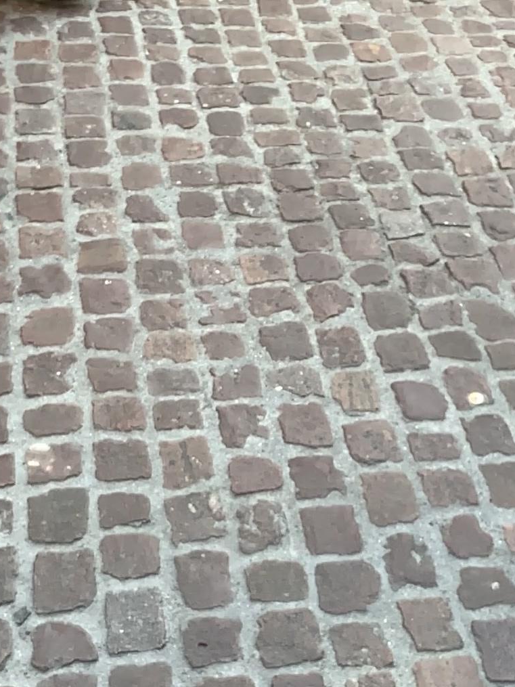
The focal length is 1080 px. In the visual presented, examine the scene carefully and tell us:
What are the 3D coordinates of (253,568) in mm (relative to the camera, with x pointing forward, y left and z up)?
(1645, 6, -344)

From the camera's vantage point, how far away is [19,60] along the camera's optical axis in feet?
8.75

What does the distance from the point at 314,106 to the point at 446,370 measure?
910 millimetres

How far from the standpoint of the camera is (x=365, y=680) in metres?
1.51

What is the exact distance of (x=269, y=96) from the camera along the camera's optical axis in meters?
2.65

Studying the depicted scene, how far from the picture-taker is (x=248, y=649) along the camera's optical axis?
1.54 metres

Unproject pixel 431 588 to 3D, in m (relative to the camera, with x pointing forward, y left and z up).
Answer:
(1.64, -0.27, -0.37)

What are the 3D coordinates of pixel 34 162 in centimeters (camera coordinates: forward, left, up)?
(237, 48, 39)

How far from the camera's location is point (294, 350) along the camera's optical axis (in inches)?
79.0

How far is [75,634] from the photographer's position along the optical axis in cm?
155

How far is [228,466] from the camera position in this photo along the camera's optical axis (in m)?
1.79

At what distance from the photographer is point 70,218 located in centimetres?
224

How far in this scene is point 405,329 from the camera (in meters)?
2.07
